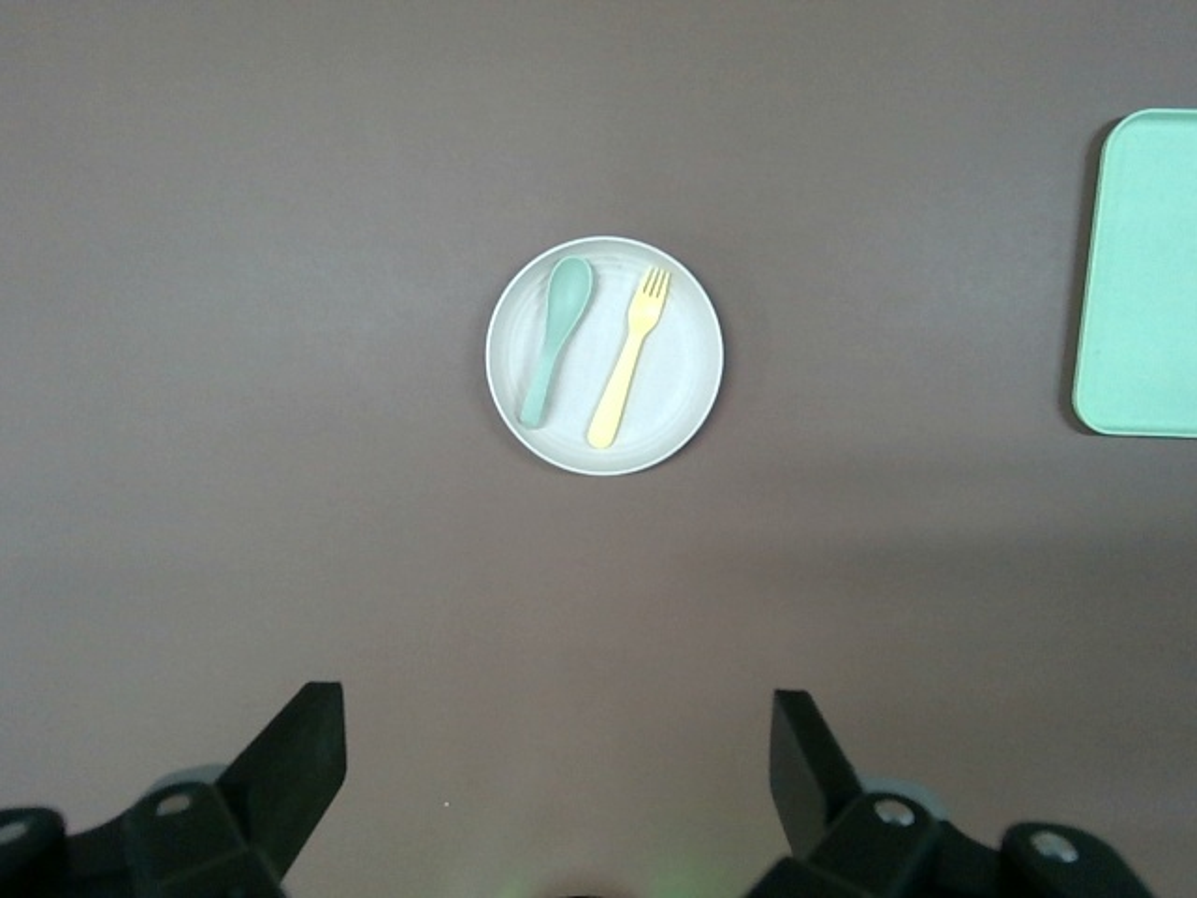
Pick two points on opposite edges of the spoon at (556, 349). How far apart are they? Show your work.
Physical size ≈ 14.7 cm
Opposite edges: (540, 425), (576, 257)
Apparent size = √((576 - 540)² + (425 - 257)²) = 172 px
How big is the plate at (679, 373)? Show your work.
Physical size ≈ 20.2 cm
Opposite edges: (605, 236), (605, 474)
Apparent size = 474 - 236 = 238 px
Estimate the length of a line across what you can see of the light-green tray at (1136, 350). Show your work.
Physical size ≈ 26.3 cm
Opposite edges: (1135, 115), (1135, 434)
Apparent size = 434 - 115 = 319 px
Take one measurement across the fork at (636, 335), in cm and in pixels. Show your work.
Physical size ≈ 16.1 cm
Opposite edges: (599, 447), (659, 268)
Apparent size = √((659 - 599)² + (447 - 268)²) = 189 px
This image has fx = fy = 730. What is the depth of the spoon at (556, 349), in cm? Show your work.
Depth = focal length · physical size / apparent size = 730 · 14.7 / 172 = 62.4 cm
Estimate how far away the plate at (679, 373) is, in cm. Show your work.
Depth = focal length · physical size / apparent size = 730 · 20.2 / 238 = 62.0 cm
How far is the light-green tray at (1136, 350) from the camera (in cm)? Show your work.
Depth = focal length · physical size / apparent size = 730 · 26.3 / 319 = 60.2 cm
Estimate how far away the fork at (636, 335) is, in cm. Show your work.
Depth = focal length · physical size / apparent size = 730 · 16.1 / 189 = 62.2 cm
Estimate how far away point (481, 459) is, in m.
0.649
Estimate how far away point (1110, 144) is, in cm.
58.9
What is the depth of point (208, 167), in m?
0.624
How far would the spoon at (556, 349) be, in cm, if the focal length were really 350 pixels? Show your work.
Depth = focal length · physical size / apparent size = 350 · 14.7 / 172 = 29.9 cm
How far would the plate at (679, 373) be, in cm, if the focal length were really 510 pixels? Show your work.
Depth = focal length · physical size / apparent size = 510 · 20.2 / 238 = 43.3 cm
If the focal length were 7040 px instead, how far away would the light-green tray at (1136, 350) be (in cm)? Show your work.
Depth = focal length · physical size / apparent size = 7040 · 26.3 / 319 = 580.4 cm
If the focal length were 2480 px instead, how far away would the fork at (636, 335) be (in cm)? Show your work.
Depth = focal length · physical size / apparent size = 2480 · 16.1 / 189 = 211.3 cm
